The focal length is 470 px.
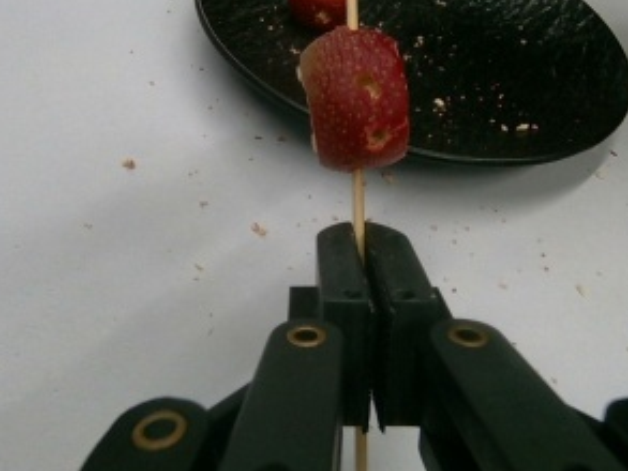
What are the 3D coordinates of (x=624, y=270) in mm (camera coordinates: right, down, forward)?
(117, 13, 176)

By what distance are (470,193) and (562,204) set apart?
1.59 inches

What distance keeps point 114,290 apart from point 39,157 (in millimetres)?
64

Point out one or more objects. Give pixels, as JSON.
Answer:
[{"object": "thin wooden skewer", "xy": [359, 200]}]

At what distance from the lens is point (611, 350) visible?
154mm

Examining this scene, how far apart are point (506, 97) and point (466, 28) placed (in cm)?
5.9

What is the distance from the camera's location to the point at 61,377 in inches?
4.85

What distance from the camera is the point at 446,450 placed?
6.8cm

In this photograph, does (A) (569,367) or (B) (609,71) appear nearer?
(A) (569,367)

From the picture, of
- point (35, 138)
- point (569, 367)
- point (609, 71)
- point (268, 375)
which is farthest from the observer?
point (609, 71)

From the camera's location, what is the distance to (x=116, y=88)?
0.19 metres

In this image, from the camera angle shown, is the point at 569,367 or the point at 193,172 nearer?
the point at 569,367

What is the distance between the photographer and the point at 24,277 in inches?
5.43

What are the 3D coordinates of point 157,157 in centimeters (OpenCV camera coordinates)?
(-5.9, -2.9, 17.3)

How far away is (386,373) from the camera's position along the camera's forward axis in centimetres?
7.6

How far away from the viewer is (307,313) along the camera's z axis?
0.08 meters

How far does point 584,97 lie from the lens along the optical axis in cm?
21.0

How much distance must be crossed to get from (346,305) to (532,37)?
0.23 metres
